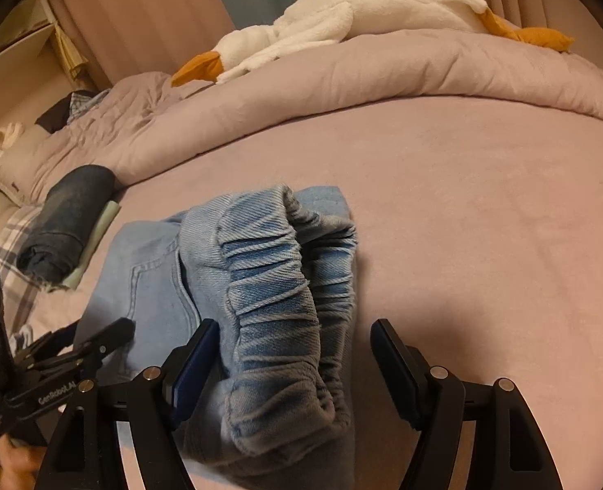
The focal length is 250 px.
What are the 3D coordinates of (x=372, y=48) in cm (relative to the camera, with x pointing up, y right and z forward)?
(25.5, 9.1, 24.3)

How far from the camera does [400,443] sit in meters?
0.08

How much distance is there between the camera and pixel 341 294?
114 mm

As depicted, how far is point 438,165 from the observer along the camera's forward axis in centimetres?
17.7

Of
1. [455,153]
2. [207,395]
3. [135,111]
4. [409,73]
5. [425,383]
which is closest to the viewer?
[425,383]

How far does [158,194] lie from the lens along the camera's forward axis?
0.33 metres

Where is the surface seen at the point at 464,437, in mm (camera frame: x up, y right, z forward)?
(-85, 74, 70)

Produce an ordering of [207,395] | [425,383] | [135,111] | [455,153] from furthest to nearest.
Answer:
[135,111]
[455,153]
[207,395]
[425,383]

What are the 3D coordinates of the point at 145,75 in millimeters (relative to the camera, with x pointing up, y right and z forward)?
(773, -693, 777)

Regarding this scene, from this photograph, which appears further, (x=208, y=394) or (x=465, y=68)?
(x=465, y=68)

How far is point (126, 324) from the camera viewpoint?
14.5 centimetres

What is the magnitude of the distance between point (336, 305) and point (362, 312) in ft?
0.09

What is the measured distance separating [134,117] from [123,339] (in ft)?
2.20

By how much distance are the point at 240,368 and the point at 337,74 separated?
0.31m

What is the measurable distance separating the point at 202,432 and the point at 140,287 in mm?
127

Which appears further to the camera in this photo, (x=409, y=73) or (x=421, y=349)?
(x=409, y=73)

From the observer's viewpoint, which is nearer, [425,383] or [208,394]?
[425,383]

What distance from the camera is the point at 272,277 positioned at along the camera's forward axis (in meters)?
0.09

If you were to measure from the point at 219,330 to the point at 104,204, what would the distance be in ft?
1.39

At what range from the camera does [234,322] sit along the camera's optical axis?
0.09 m

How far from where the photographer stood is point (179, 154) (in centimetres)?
34.4

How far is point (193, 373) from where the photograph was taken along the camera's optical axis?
7.5 centimetres

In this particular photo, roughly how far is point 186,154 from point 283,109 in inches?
6.59
